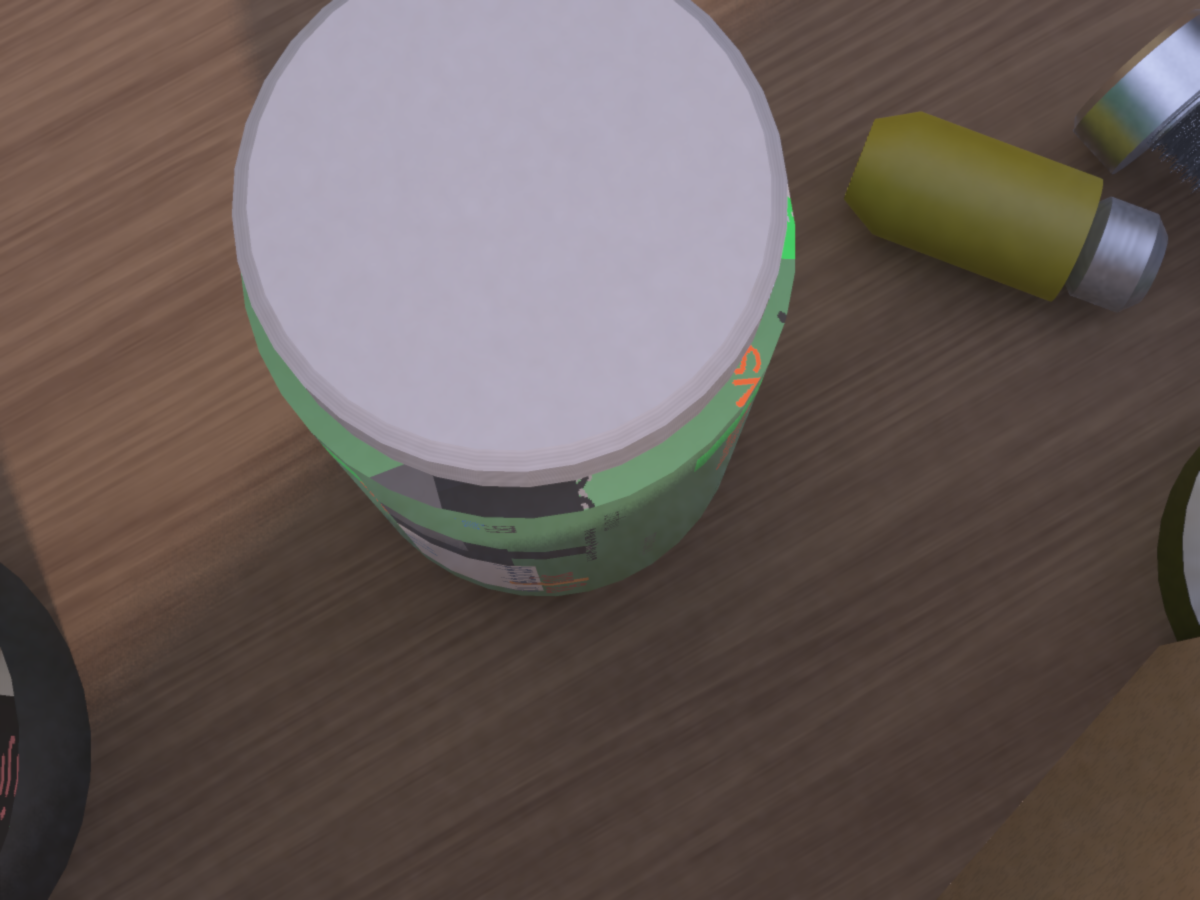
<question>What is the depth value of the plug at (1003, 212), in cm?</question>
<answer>around 31.0cm</answer>
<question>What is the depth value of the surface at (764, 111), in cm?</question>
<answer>around 20.5cm</answer>
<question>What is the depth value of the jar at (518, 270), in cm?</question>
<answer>around 20.1cm</answer>
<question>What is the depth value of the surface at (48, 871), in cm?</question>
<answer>around 30.4cm</answer>
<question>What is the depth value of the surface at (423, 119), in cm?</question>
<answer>around 20.4cm</answer>
